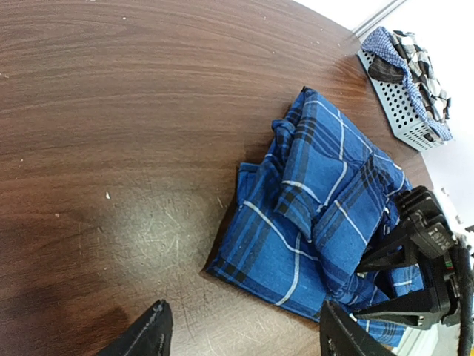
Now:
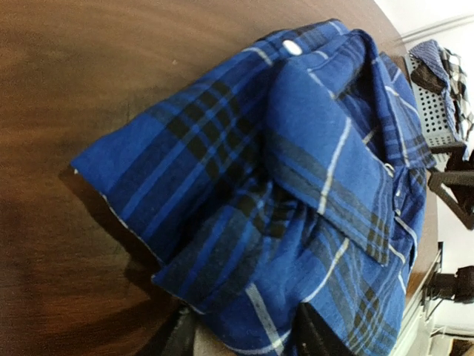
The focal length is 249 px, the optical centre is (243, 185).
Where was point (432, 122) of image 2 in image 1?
[402, 116]
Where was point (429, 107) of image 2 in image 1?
[395, 100]
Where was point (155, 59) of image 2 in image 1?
[43, 218]
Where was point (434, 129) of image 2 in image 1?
[405, 122]
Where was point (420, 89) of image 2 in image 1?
[381, 84]
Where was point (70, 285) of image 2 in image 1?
out of view
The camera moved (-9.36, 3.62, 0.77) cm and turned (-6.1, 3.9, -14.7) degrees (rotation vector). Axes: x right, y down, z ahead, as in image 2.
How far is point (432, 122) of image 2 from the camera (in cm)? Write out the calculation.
Match in image 1: (402, 116)
Lens distortion: too large to triangulate
Estimated depth ≈ 44.9 cm
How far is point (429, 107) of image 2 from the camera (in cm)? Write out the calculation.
Match in image 1: (395, 100)
Lens distortion: too large to triangulate
Estimated depth ≈ 46.0 cm
